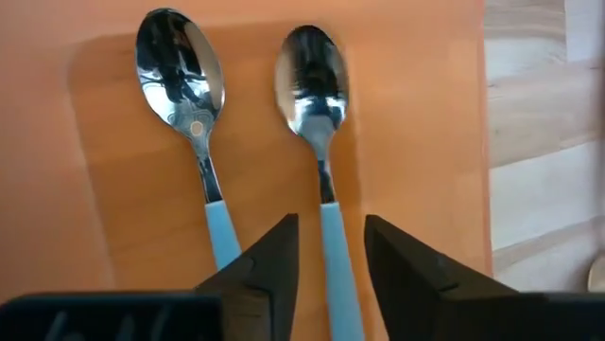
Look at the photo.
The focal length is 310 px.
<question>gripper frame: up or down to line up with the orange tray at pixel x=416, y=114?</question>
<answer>Up</answer>
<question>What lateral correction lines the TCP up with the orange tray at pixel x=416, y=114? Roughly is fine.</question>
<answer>Right 4 cm</answer>
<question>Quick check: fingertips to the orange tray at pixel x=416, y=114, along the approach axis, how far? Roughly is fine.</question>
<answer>4 cm</answer>
